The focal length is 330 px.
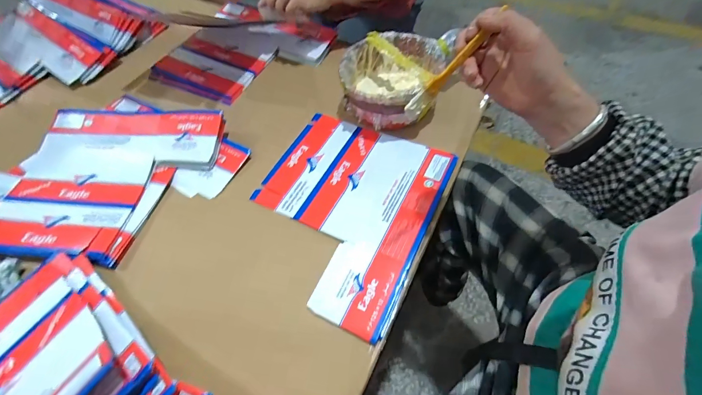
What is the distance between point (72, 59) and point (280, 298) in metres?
0.788

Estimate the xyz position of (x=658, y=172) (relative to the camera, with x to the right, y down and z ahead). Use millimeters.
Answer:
(298, -24, 317)

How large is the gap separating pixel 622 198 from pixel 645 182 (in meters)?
0.025

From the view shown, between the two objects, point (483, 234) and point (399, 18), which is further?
point (399, 18)

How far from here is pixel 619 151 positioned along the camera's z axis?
1.020ft

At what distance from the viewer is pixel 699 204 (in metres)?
0.220

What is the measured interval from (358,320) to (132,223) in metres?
0.405

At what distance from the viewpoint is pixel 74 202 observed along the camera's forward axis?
0.567 meters

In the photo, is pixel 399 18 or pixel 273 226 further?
pixel 399 18

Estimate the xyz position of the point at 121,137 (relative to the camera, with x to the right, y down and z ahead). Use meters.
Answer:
(-0.432, -0.114, 0.615)

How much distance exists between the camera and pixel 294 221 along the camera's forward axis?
1.775ft

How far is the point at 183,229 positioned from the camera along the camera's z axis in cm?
55.8

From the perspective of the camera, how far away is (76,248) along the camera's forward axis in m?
0.510

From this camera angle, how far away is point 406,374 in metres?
1.064

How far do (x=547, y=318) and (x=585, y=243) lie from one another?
0.589ft

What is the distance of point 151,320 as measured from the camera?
0.478 meters

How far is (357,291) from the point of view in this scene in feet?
1.529

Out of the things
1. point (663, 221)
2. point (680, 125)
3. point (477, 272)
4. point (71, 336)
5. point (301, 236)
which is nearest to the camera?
point (663, 221)

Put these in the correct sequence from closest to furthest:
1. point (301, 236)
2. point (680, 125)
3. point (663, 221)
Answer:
point (663, 221) → point (301, 236) → point (680, 125)

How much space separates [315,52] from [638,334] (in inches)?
29.53

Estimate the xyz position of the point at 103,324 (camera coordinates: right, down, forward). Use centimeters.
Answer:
(-30.1, 15.4, 39.8)

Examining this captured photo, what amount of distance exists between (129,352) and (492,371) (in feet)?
1.514

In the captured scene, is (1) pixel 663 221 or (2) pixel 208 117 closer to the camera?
(1) pixel 663 221
